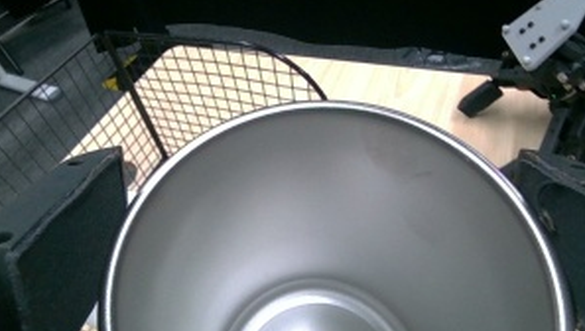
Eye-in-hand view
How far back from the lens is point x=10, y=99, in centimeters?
176.8 centimeters.
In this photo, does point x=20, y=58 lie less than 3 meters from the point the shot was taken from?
Yep.
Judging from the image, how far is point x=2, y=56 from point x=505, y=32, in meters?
2.323 meters.
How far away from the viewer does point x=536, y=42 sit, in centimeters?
32.0 centimeters.
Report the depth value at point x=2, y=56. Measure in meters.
1.994 meters.
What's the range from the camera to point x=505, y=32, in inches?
13.6 inches.
